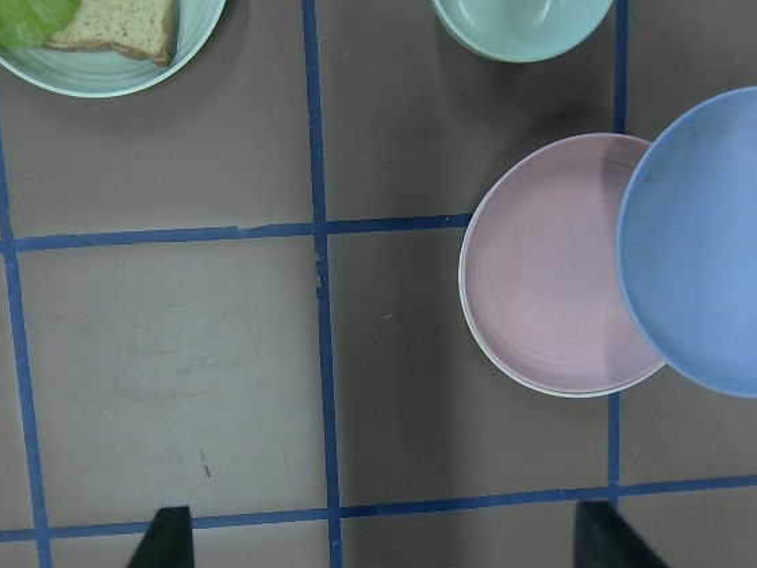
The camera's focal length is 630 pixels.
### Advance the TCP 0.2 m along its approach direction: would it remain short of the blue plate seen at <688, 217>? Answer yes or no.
Yes

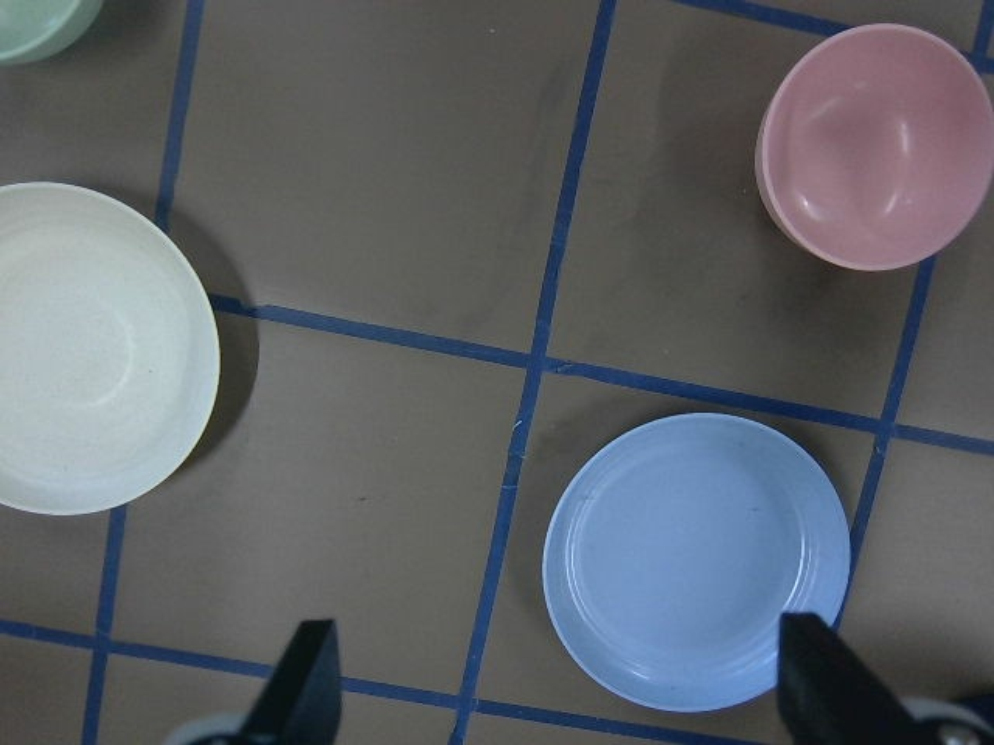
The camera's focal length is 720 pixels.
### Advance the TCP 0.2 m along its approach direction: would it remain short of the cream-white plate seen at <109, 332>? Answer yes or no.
Yes

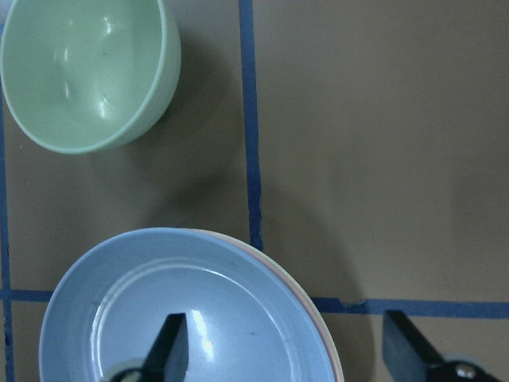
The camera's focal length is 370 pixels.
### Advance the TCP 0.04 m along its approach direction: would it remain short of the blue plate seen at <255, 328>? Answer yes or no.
Yes

